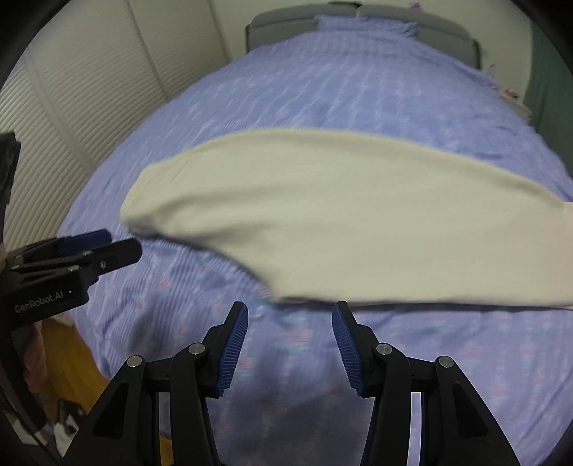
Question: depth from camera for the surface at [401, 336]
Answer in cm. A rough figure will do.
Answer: 19 centimetres

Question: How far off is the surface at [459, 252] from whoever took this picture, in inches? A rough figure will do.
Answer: 9 inches

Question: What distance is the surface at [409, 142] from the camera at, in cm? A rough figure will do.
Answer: 33 centimetres

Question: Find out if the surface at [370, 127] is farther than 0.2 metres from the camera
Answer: yep

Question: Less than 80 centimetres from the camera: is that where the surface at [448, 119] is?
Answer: yep

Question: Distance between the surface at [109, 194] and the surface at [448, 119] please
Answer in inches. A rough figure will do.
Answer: 38 inches

